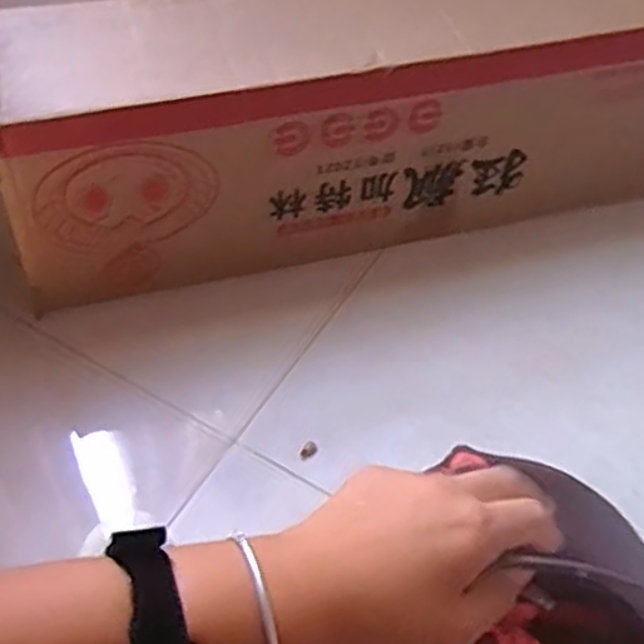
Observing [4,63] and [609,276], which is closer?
[4,63]

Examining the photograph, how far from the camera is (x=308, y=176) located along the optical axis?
2.907ft

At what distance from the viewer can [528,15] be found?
2.960 feet

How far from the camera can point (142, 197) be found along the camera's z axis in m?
0.835

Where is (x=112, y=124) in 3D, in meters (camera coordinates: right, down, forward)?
(-0.214, -0.201, 0.743)

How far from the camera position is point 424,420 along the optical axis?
85.7 centimetres

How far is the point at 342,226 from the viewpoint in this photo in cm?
96.3

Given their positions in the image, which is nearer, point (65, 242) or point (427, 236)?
point (65, 242)

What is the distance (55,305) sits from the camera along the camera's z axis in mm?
923

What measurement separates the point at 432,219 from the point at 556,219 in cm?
18.6

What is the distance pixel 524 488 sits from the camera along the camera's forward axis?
38.0 centimetres

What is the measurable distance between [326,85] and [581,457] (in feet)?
1.524

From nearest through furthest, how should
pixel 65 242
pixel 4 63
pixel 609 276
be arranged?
1. pixel 4 63
2. pixel 65 242
3. pixel 609 276

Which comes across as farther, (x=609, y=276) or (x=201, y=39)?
(x=609, y=276)

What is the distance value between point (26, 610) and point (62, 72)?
2.061 feet

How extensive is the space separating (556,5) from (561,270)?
1.061 ft

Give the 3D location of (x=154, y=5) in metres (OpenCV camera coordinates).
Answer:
(-0.187, -0.355, 0.812)

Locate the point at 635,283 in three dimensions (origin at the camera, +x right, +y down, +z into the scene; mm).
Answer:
(378, -51, 981)

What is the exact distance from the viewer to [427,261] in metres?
1.022

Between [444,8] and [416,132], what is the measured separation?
0.154 m

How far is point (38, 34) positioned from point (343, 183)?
1.267ft

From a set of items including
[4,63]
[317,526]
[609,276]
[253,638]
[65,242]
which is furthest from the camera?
[609,276]

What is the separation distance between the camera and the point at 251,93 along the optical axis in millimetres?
774
